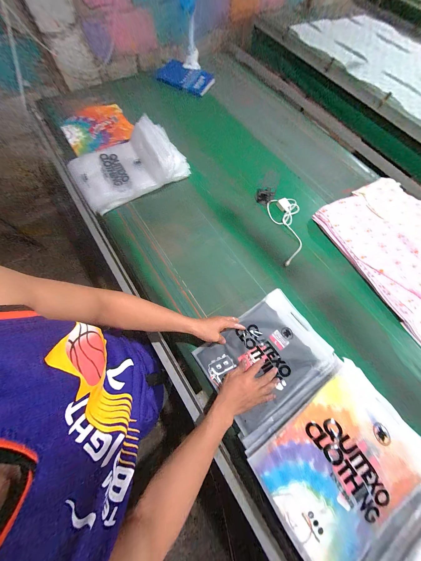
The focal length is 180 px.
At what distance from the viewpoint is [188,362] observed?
549 mm

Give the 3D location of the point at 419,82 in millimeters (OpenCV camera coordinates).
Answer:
(1728, -1637, 1466)

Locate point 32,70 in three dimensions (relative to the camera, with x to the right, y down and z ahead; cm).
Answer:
(-116.4, -137.5, 116.4)

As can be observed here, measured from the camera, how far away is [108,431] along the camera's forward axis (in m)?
0.263

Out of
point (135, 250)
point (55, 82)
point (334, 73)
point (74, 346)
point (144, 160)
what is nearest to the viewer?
point (74, 346)

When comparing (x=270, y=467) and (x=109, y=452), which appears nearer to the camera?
(x=109, y=452)

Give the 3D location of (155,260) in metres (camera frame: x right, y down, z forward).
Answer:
(-0.203, -0.074, 0.649)

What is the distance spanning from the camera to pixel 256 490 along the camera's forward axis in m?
0.429

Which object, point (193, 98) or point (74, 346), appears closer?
point (74, 346)

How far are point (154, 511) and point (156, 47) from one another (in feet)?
10.017

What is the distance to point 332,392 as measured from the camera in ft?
1.350

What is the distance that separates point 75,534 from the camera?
16.4 centimetres

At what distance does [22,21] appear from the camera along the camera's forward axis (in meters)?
0.830

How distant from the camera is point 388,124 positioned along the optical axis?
135.4 cm

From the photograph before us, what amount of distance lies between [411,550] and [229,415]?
381mm

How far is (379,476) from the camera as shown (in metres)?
0.345

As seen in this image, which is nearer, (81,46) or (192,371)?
(192,371)

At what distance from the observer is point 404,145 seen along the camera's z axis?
4.258ft

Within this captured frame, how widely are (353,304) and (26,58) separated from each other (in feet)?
7.379

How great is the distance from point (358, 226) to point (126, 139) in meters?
1.050

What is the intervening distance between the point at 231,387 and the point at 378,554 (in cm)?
39.4

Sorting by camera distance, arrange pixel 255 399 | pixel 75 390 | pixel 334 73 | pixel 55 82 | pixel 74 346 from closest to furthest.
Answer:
1. pixel 75 390
2. pixel 74 346
3. pixel 255 399
4. pixel 55 82
5. pixel 334 73

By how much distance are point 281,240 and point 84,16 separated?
6.590 feet
